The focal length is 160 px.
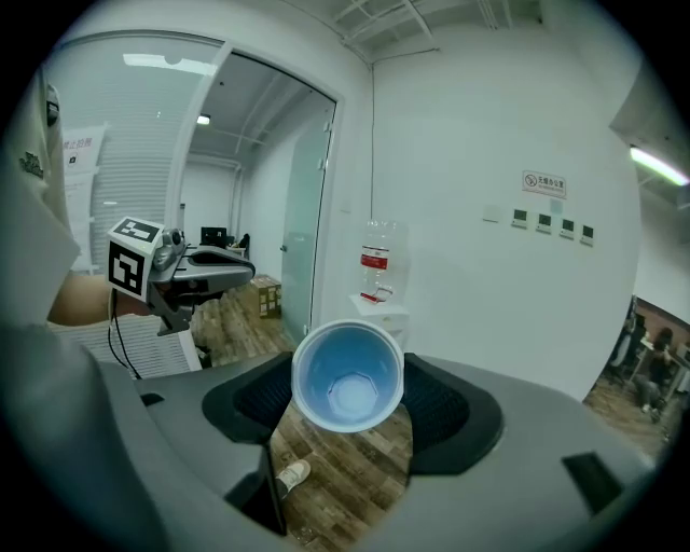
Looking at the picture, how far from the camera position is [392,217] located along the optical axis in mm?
1062

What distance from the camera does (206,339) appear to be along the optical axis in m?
1.419

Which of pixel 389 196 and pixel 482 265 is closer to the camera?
pixel 482 265

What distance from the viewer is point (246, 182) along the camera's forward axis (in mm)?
3349

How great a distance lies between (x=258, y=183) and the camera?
276.1 centimetres

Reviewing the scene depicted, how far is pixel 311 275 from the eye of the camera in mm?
1281

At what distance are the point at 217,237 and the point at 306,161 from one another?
8.617 feet

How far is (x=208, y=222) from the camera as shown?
3031mm

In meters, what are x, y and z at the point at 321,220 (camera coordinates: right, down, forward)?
(-0.179, -0.396, 1.147)

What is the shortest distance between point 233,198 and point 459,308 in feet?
15.326

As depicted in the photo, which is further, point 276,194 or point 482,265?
point 276,194

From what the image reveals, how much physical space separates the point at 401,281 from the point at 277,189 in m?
2.238

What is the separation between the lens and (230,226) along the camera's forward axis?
340.2 centimetres

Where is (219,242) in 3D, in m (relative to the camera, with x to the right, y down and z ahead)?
(-2.562, -0.662, 2.776)

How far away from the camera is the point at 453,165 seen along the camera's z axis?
2.461ft

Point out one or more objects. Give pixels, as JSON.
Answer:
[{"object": "blue cup", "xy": [347, 376]}]

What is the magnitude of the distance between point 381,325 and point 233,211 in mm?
4282
